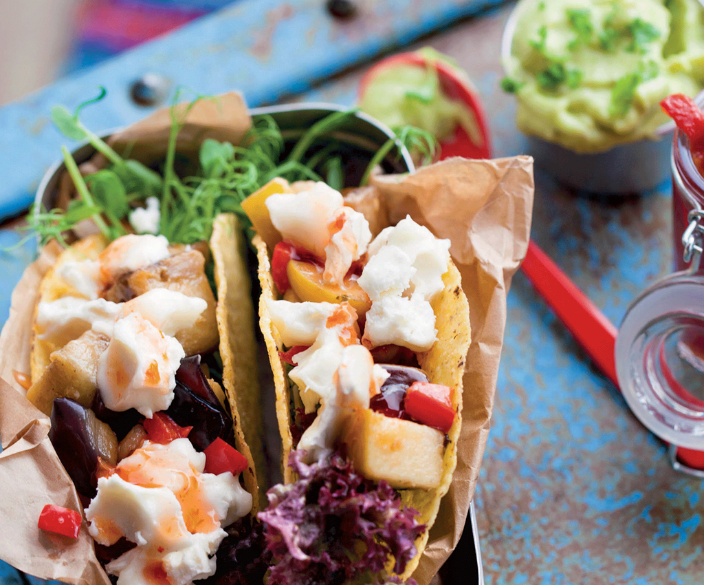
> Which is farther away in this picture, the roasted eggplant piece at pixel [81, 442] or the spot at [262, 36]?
The spot at [262, 36].
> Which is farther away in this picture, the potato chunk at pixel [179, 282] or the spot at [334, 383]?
The potato chunk at pixel [179, 282].
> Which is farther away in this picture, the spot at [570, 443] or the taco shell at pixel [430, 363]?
The spot at [570, 443].
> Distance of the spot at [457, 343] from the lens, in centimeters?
30.7 cm.
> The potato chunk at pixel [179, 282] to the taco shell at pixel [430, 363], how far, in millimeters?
93 mm.
